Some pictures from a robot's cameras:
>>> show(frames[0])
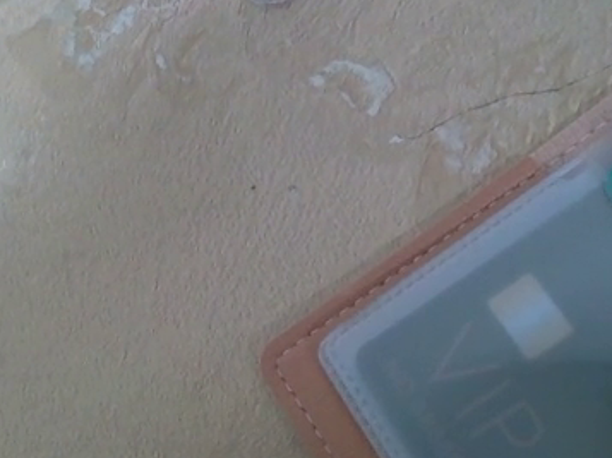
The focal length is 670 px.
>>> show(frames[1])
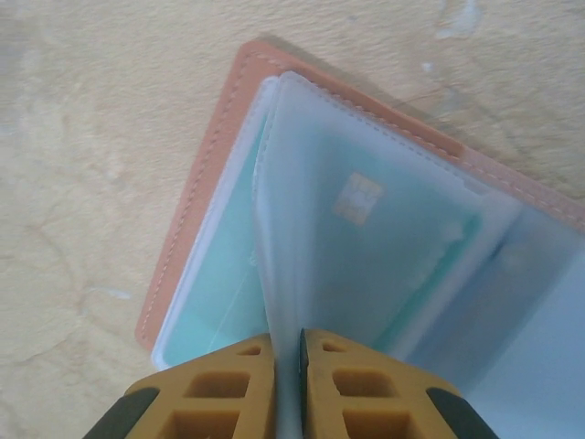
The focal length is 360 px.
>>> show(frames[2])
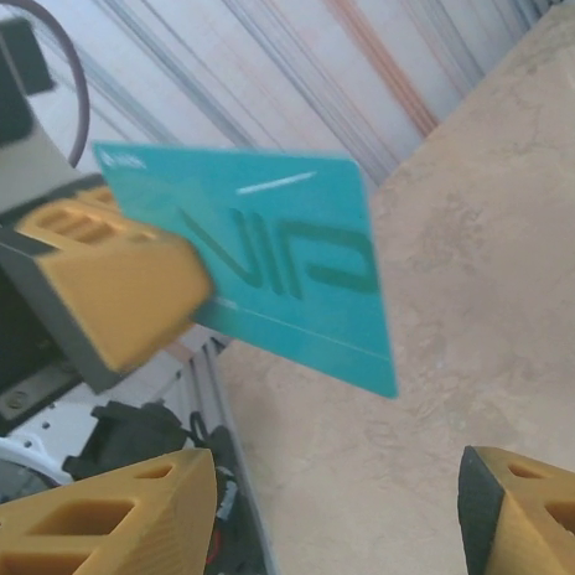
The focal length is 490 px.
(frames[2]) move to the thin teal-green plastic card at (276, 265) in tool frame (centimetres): left: 1.4 / up: 3.1 / forward: 2.6
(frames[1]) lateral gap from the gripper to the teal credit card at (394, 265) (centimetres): right: 2.4
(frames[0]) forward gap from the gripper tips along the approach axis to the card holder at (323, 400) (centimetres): 1.8
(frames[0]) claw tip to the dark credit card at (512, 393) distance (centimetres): 3.7
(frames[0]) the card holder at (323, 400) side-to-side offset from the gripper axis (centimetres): right: 0.6
